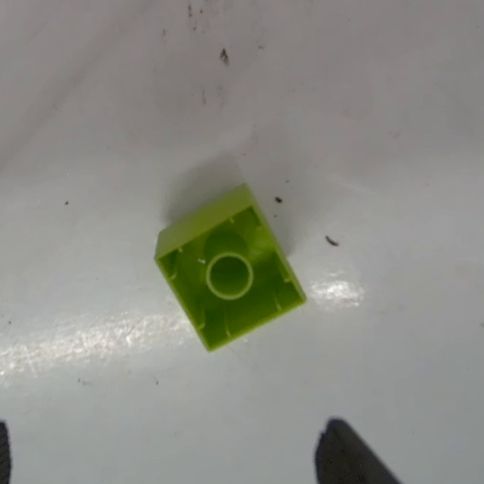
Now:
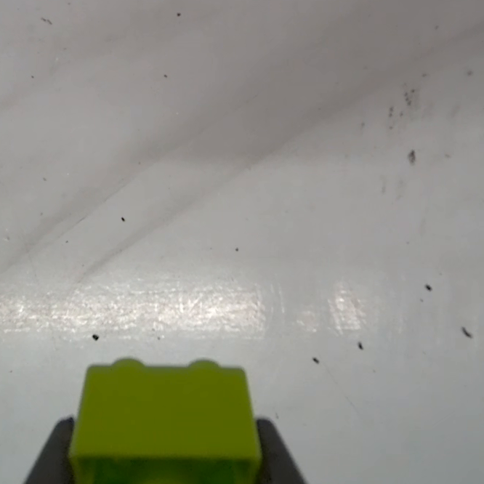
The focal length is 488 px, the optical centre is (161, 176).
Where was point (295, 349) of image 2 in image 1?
[157, 302]
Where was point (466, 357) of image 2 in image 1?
[338, 269]
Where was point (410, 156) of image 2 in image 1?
[223, 56]
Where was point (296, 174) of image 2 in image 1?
[107, 104]
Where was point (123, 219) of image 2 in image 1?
out of view
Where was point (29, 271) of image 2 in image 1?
out of view
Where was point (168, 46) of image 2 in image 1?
out of view
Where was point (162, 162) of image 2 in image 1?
out of view
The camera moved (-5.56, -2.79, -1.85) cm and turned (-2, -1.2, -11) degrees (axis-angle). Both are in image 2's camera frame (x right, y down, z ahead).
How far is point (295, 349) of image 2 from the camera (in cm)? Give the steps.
In image 1: (157, 302)
Lens distortion: small, but non-square pixels can throw off triangulation
Estimated depth ≈ 18.4 cm
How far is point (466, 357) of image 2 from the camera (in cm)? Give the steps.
In image 1: (338, 269)
Lens distortion: small, but non-square pixels can throw off triangulation
Estimated depth ≈ 17.6 cm
